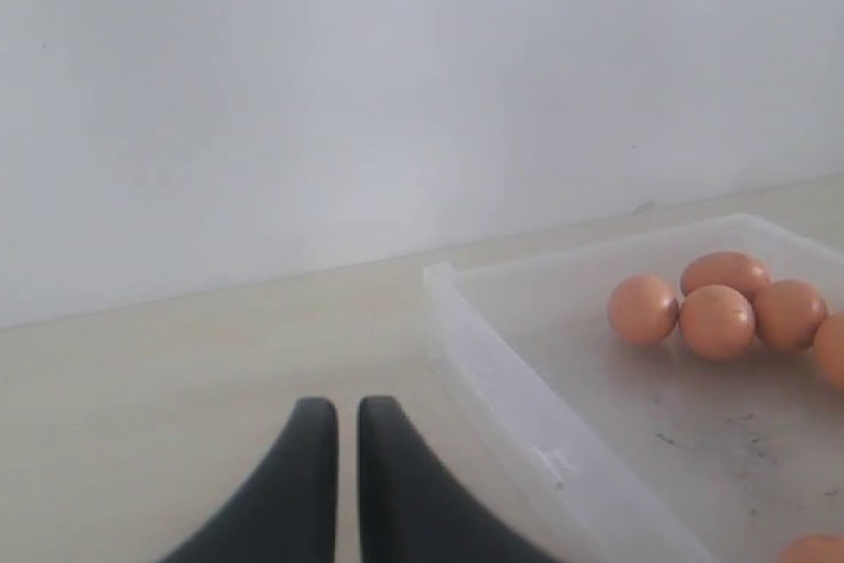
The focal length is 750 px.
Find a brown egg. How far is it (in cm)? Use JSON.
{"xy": [644, 306], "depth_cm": 48.3}
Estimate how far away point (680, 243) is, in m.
0.532
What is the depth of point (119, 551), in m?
0.400
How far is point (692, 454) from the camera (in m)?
0.403
